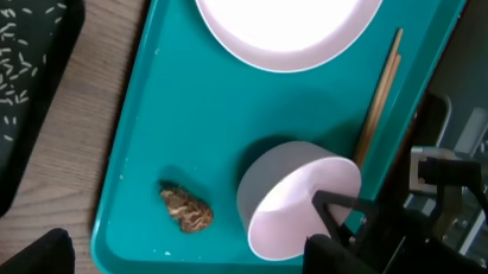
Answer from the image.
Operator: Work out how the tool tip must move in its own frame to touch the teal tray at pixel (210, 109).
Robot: right: 1.8 cm, down: 7.7 cm, forward: 23.8 cm
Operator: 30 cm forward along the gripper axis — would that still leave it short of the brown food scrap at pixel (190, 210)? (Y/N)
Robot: N
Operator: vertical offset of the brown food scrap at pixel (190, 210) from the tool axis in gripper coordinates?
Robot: down: 15.5 cm
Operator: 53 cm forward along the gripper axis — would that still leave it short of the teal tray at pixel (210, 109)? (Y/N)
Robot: N
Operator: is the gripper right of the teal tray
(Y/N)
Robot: N
